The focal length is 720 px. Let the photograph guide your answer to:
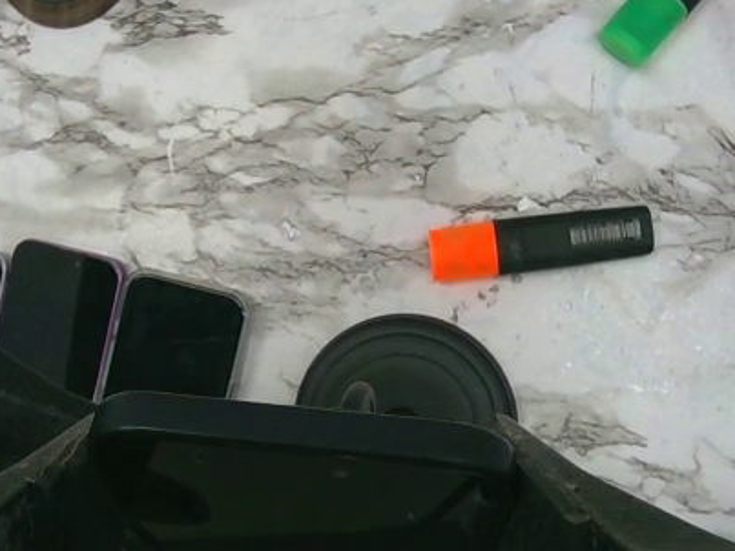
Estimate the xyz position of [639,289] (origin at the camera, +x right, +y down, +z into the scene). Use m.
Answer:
(0.132, 0.007, 0.356)

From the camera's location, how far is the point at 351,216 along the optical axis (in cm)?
38.2

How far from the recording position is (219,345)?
1.228 feet

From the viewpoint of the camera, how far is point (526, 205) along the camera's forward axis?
368mm

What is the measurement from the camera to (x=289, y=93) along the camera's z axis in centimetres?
39.4

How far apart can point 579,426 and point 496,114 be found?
0.162 meters

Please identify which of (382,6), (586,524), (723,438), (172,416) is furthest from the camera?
(382,6)

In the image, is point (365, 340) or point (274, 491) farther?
point (365, 340)

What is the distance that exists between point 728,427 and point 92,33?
0.401 m

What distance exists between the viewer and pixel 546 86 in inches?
14.69

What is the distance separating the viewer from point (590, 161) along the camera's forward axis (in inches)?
14.40

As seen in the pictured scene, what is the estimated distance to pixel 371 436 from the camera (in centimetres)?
10.6

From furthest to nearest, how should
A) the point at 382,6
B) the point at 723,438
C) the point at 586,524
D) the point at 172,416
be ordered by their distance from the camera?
the point at 382,6, the point at 723,438, the point at 172,416, the point at 586,524

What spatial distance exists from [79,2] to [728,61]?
34.7 centimetres

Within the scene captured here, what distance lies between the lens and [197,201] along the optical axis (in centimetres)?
39.6

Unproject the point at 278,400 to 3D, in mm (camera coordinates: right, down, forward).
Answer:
(-48, 67, 377)

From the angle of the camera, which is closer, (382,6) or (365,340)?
(365,340)

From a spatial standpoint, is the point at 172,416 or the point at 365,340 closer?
the point at 172,416

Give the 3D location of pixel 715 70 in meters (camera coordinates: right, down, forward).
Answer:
(0.168, -0.098, 0.361)

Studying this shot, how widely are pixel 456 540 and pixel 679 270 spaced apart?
0.268 meters

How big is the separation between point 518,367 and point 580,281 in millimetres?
52

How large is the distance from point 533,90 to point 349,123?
95 millimetres

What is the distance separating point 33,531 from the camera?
93mm
